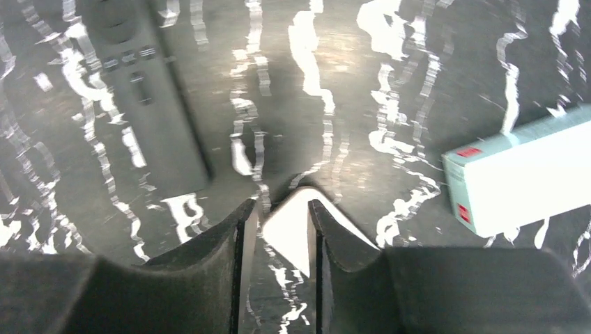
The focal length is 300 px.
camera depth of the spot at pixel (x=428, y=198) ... 23 centimetres
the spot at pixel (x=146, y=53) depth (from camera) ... 19 centimetres
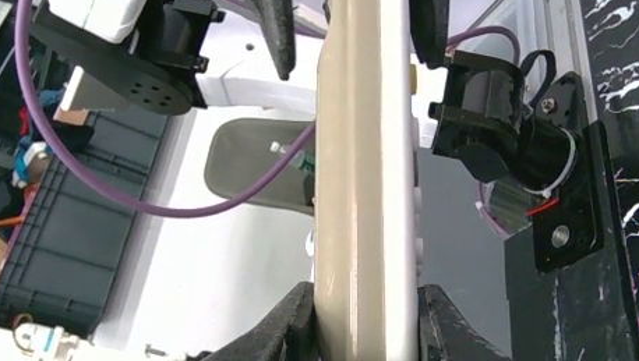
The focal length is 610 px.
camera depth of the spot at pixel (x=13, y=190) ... 270 centimetres
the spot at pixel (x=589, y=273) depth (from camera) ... 46 centimetres
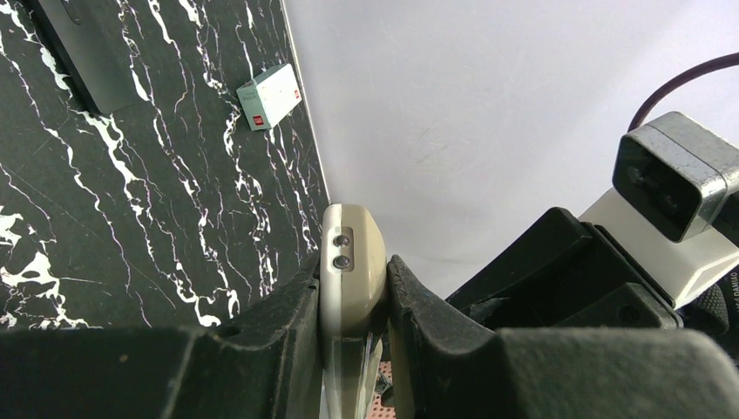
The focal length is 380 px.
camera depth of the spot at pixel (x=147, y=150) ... 34 centimetres
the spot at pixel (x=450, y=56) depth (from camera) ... 64 centimetres
